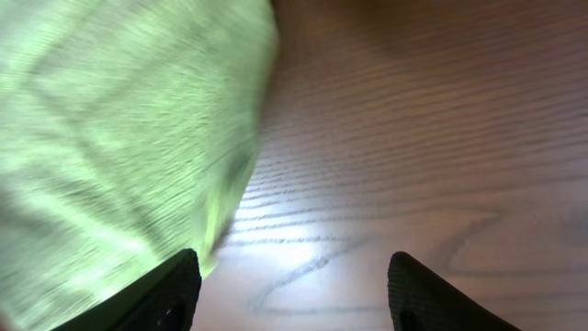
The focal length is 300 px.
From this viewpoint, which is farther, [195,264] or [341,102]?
[341,102]

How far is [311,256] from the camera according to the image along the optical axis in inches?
8.43

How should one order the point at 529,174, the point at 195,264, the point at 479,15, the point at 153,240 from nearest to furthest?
the point at 195,264
the point at 479,15
the point at 529,174
the point at 153,240

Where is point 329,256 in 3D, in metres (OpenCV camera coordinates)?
(0.027, 0.066, 0.213)

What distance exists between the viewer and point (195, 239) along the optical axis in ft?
0.692

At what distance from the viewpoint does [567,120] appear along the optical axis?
17.6 centimetres

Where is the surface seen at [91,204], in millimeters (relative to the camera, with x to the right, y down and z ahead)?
(-140, 28, 207)

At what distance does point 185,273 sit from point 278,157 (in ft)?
0.383

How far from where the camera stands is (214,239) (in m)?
0.214

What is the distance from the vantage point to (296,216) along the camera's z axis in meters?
0.205

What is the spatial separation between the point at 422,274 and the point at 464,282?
175 mm

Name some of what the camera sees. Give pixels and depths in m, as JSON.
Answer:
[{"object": "cloth", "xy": [120, 129], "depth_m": 0.190}]

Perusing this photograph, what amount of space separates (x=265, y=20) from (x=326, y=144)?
0.266 ft

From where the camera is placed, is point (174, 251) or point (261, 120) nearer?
point (261, 120)

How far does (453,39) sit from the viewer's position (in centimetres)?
16.6

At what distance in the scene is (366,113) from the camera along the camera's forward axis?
0.595 ft

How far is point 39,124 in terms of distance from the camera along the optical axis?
0.632 feet

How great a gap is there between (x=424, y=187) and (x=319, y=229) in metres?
0.075
